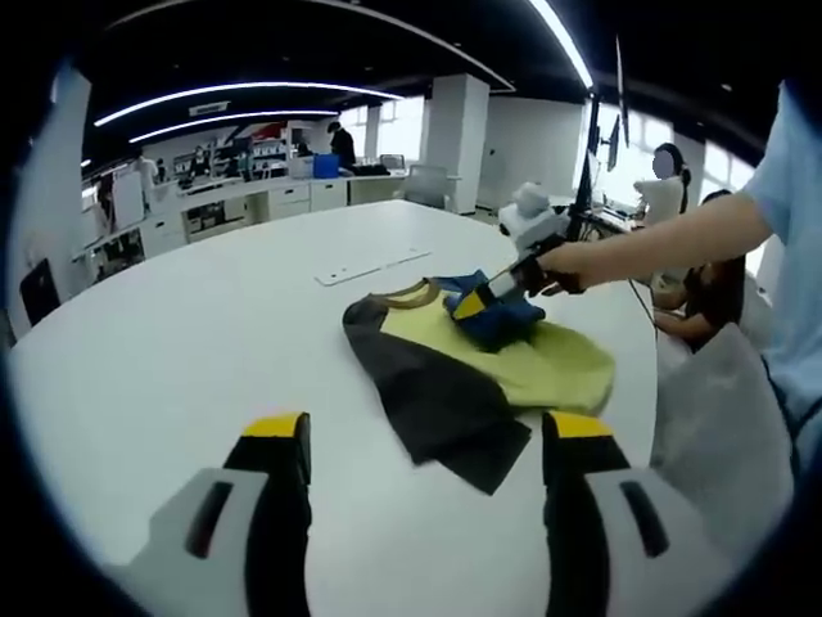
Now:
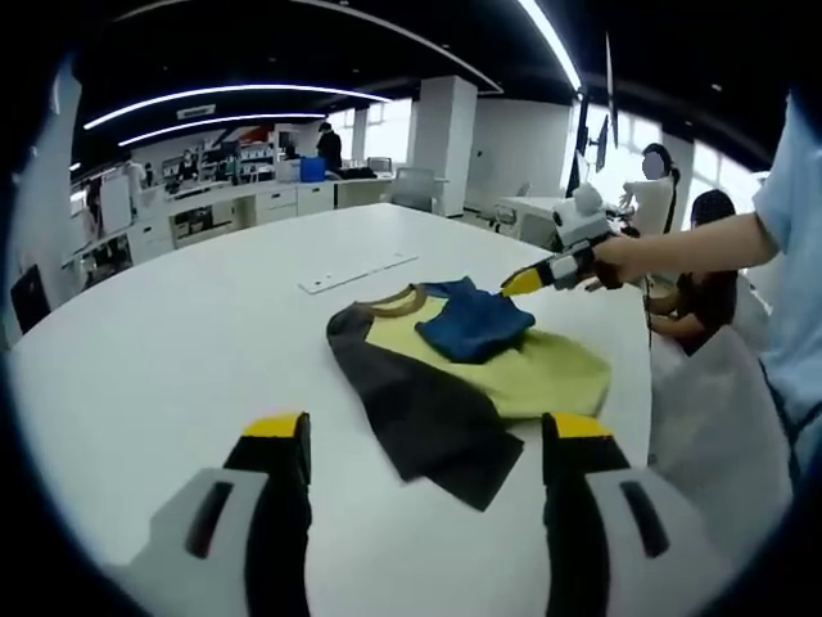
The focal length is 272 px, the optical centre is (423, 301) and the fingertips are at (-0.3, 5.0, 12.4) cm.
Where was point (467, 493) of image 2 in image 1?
[476, 477]
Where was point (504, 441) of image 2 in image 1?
[512, 428]
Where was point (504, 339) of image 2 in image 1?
[514, 331]
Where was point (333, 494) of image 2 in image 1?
[345, 478]
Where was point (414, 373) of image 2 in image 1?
[428, 361]
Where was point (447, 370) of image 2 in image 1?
[460, 359]
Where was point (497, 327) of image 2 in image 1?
[508, 319]
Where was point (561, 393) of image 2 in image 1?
[568, 385]
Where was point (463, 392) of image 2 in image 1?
[474, 380]
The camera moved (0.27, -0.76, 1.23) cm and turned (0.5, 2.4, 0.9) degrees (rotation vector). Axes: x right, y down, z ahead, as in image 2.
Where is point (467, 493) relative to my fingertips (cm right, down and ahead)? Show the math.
Match in image 1: (476, 477)
Lens distortion: too large to triangulate
Estimated depth ≈ 18.8 cm
Right of the camera ≈ 3.8 cm
Down from the camera ≈ 16.5 cm
From the fingertips = (right, down, depth) - fingertips = (3.8, 16.5, 18.8) - (-0.3, 5.0, 12.4) = (4.1, 11.5, 6.4) cm
Between the fingers? no
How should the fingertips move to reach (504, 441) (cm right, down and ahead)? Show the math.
Match in image 1: (512, 428)
Lens distortion: too large to triangulate
Estimated depth ≈ 23.1 cm
Right of the camera ≈ 7.9 cm
Down from the camera ≈ 13.7 cm
From the fingertips = (right, down, depth) - fingertips = (7.9, 13.7, 23.1) - (-0.3, 5.0, 12.4) = (8.2, 8.7, 10.7) cm
Between the fingers? no
